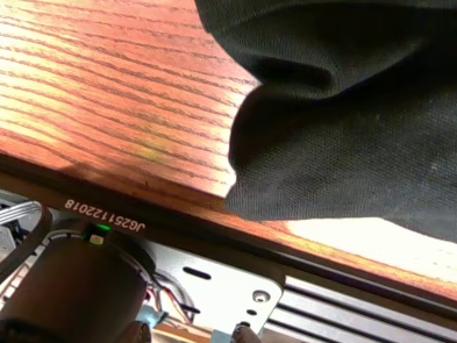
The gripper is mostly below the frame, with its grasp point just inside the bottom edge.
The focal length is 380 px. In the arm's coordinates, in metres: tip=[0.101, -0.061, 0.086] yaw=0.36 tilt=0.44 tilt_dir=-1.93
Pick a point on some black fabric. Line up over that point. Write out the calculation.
Black fabric: pixel (398, 121)
Spot straight below the gripper: (239, 190)
Error right in the image ~ 0.043 m
Error up in the image ~ 0.031 m
Image right, in the arm's axes = (cos(yaw), sin(yaw)) = (cos(0.36), sin(0.36)) = (0.936, 0.352)
Image up, in the arm's axes = (-sin(yaw), cos(yaw)) = (-0.352, 0.936)
Move = error right * image right + error up * image up = 0.043 * (0.936, 0.352) + 0.031 * (-0.352, 0.936) = (0.029, 0.044) m
Target = tip + move = (0.101, -0.061) + (0.029, 0.044) = (0.130, -0.017) m
Distance to move = sqrt(0.029**2 + 0.044**2) = 0.053 m
Already lined up (within 0.02 m)? 0.053 >= 0.02, so no
